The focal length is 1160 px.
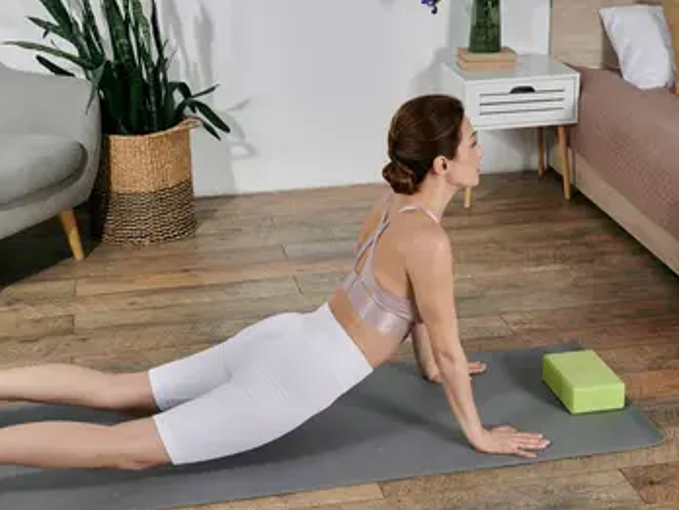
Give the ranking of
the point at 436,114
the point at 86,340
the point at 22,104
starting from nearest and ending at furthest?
the point at 436,114 < the point at 86,340 < the point at 22,104

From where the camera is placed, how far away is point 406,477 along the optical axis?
260cm

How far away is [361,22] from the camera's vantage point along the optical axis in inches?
179

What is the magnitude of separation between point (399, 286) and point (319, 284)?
4.10 ft

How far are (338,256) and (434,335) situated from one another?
151 cm

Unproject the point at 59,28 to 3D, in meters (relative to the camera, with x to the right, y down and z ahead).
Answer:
(-0.93, -0.75, 3.89)

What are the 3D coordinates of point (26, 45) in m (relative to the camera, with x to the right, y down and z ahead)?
(-1.03, -0.69, 3.85)

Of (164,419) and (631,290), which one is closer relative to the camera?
(164,419)

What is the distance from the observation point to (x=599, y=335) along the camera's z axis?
131 inches

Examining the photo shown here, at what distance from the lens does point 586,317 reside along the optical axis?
11.3 ft

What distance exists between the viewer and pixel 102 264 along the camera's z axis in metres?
3.94

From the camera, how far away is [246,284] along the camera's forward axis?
12.3ft

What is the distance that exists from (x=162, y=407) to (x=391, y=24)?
2.38 meters

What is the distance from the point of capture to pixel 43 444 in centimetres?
240

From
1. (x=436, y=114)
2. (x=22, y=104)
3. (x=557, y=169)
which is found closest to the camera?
(x=436, y=114)

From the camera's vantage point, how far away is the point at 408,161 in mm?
2488

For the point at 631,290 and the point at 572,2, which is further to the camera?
the point at 572,2

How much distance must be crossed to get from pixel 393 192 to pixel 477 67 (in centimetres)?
187

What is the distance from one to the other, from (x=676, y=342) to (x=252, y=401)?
138cm

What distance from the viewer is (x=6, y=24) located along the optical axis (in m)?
4.31

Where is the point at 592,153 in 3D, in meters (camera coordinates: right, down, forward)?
(0.92, -0.37, 4.21)

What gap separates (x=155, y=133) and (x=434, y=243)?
179 centimetres

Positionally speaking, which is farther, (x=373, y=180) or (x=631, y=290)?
(x=373, y=180)
